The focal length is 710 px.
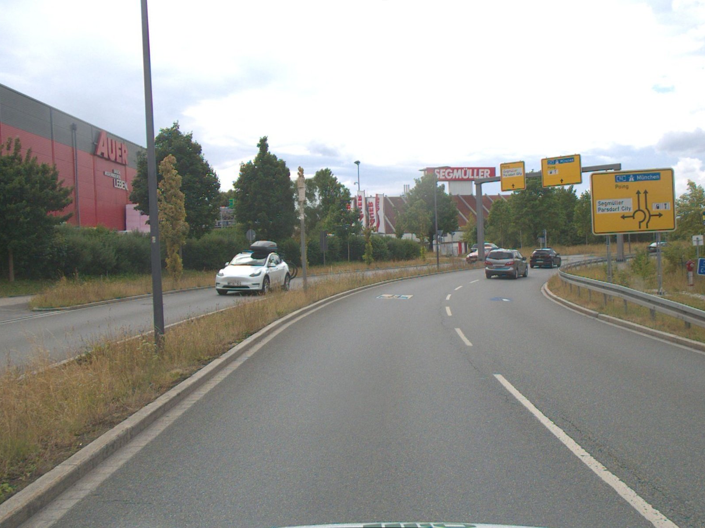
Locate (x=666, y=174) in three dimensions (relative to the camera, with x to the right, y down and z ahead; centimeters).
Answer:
(1039, -282, 2314)

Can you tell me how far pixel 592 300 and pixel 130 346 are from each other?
15.4m

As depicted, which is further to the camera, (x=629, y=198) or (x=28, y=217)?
(x=28, y=217)

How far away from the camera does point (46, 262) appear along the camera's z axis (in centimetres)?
3486

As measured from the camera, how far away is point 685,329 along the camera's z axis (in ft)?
45.2

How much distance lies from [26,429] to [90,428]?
24.0 inches

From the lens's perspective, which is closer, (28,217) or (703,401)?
(703,401)

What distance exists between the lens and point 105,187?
198ft

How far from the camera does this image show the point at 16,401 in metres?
6.66

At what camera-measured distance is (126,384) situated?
7.89 m

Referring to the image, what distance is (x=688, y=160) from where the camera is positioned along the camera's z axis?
22.7 metres

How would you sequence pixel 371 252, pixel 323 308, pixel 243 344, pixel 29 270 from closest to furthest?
pixel 243 344 → pixel 323 308 → pixel 29 270 → pixel 371 252

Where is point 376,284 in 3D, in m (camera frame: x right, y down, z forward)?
(1.11, 0.87, 32.32)

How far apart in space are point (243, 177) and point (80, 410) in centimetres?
5144

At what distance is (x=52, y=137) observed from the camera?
169 ft

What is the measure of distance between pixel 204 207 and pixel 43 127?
47.1 feet

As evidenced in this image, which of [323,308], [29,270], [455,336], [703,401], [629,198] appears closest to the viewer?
[703,401]

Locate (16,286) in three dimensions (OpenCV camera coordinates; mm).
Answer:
(-14789, 937, 32040)

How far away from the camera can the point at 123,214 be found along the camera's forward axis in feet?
210

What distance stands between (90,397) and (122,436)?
164 cm

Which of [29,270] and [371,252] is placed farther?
[371,252]

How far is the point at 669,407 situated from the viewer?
23.9 ft

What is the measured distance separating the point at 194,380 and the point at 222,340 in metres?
5.02
